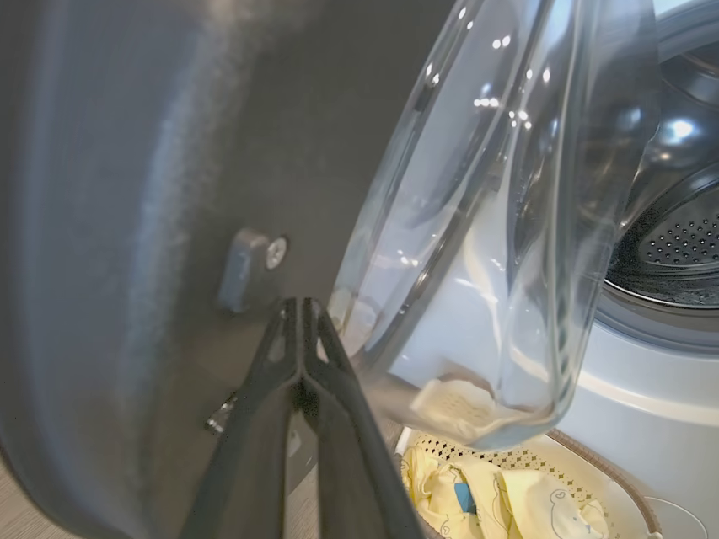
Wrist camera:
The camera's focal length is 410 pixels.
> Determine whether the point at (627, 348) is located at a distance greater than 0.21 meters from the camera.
Yes
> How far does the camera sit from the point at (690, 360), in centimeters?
47.0 centimeters
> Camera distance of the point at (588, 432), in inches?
21.5 inches
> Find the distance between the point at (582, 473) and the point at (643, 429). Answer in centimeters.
9.4 centimeters
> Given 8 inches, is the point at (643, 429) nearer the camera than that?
No
